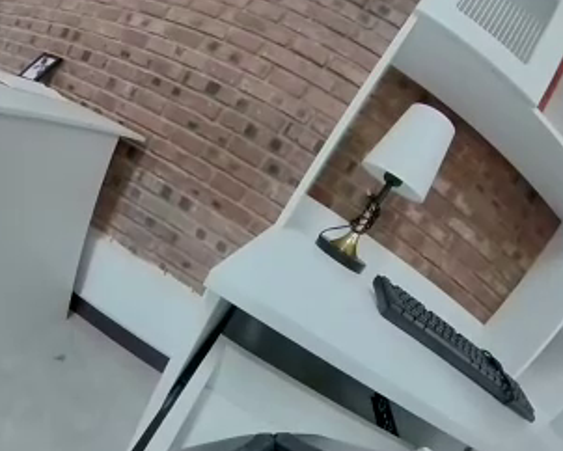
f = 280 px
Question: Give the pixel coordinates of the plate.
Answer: Not in view.

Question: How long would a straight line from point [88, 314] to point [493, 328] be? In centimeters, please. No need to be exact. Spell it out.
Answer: One hundred forty-eight centimetres.

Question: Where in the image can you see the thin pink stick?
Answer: Thin pink stick not found.

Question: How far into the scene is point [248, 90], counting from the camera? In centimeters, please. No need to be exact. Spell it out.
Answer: Eighty-five centimetres.

